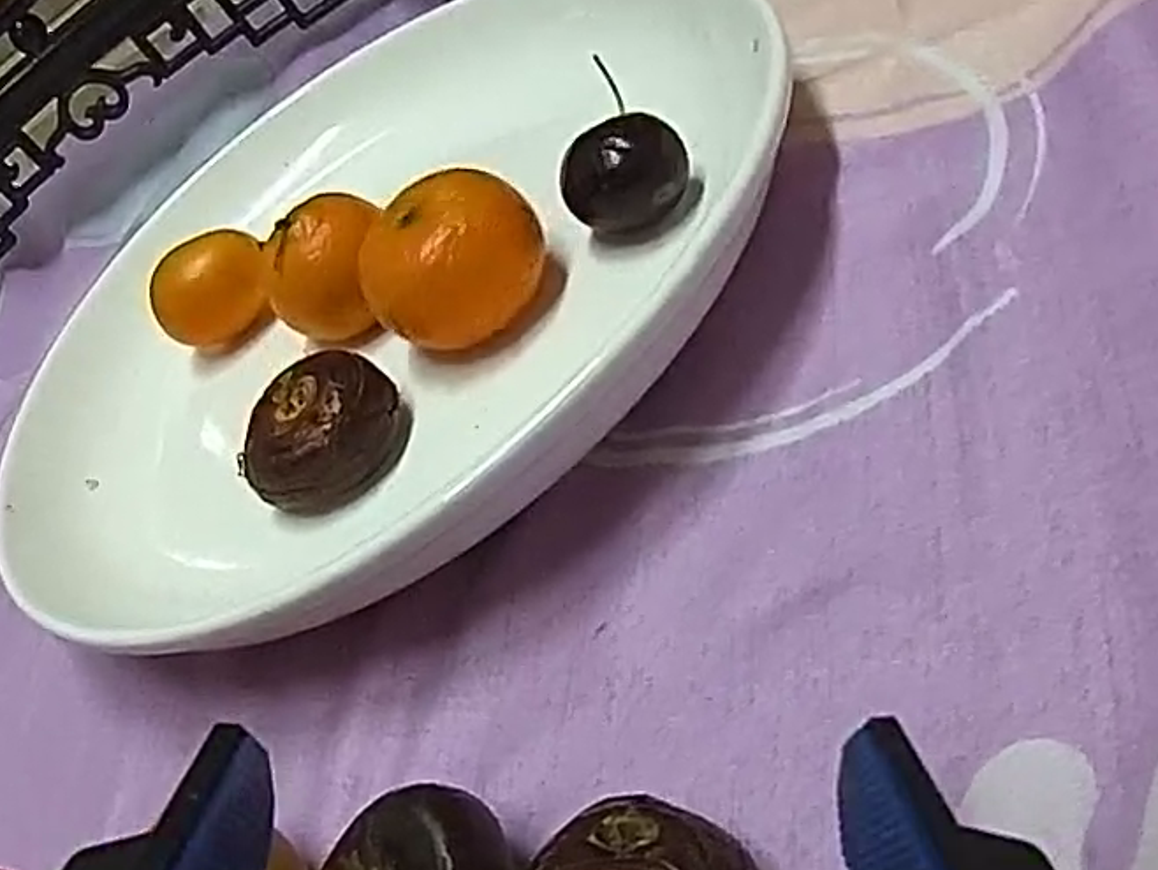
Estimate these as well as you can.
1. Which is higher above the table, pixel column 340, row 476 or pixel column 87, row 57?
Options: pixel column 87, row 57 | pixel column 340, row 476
pixel column 87, row 57
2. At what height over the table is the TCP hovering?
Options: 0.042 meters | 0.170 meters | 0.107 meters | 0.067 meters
0.042 meters
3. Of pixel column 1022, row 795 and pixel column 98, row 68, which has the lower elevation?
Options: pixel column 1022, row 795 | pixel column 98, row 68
pixel column 1022, row 795
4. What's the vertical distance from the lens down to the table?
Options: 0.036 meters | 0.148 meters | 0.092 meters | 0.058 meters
0.148 meters
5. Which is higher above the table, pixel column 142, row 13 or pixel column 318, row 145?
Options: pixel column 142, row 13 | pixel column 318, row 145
pixel column 142, row 13
